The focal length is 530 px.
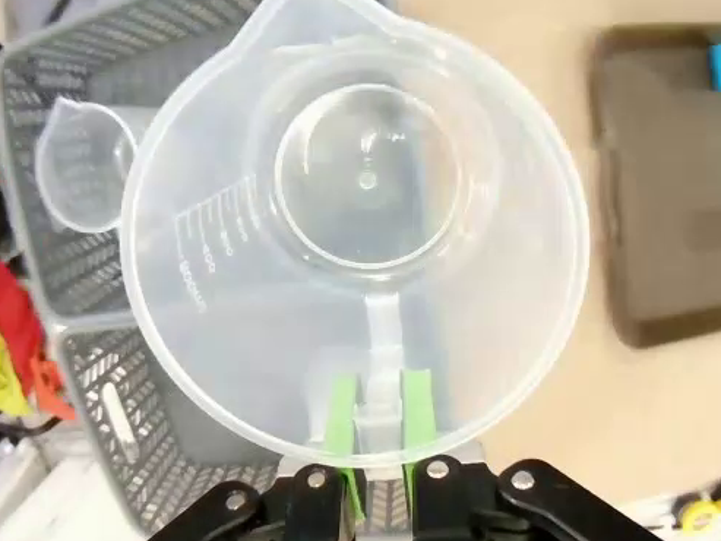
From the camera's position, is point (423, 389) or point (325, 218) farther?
point (325, 218)

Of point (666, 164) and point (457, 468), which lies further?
point (666, 164)

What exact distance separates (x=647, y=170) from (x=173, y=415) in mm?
527

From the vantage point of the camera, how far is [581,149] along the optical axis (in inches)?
16.76

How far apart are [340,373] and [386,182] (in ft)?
0.26

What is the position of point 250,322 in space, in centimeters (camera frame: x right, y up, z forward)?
(-3.1, -1.5, 14.6)

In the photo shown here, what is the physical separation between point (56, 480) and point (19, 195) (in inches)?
64.47

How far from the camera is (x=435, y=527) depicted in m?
0.09

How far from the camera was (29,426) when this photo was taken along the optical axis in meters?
1.44

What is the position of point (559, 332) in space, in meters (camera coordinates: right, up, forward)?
(0.040, -0.013, 0.102)

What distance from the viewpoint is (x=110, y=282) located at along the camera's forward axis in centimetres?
45.2

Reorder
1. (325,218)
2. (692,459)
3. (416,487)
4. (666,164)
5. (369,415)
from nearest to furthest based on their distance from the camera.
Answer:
1. (416,487)
2. (369,415)
3. (325,218)
4. (666,164)
5. (692,459)

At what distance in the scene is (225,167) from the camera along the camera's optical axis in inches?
5.68

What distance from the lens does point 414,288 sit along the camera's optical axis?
18.9 cm

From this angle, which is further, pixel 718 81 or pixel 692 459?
pixel 692 459

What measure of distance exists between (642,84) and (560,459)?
0.38 metres

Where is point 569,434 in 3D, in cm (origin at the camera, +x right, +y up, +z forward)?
(21.8, -17.0, 50.5)

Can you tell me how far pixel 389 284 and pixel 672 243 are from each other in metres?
0.37

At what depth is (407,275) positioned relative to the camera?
0.649ft

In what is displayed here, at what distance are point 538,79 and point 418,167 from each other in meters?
0.29

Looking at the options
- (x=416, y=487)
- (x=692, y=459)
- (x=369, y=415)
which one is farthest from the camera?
(x=692, y=459)

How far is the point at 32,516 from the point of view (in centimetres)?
135.1

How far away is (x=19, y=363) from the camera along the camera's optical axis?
1300 mm
